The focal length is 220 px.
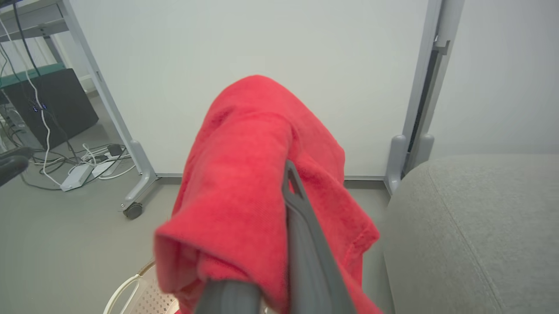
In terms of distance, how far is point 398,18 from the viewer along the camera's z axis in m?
0.493

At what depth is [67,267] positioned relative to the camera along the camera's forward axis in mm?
650

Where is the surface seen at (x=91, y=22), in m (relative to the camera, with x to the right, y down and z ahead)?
(-0.557, -0.400, 0.602)

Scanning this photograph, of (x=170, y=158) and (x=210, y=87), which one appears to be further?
(x=170, y=158)

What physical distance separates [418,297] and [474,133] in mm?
575

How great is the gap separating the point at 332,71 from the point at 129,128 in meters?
0.759

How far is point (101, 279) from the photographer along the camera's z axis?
0.608 m

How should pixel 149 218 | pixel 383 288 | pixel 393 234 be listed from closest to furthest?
pixel 393 234 < pixel 383 288 < pixel 149 218

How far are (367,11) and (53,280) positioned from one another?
117.8 centimetres

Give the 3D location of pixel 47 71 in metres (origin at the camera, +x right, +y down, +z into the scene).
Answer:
(-1.643, -0.605, 1.426)

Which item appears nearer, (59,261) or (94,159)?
(59,261)

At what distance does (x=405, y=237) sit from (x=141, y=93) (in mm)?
838

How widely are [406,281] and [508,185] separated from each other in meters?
0.208

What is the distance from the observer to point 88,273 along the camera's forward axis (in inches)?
24.71

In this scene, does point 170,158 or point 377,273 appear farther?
point 170,158

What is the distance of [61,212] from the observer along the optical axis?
879 mm

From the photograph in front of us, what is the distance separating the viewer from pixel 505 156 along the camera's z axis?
363mm

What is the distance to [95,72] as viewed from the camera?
2.260ft

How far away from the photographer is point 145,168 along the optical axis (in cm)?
87.7

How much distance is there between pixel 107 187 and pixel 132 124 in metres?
0.433

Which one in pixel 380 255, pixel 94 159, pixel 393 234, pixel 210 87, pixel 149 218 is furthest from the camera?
pixel 94 159

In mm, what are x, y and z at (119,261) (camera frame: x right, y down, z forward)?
(-504, 335, 656)

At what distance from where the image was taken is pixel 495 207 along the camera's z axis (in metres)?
0.263
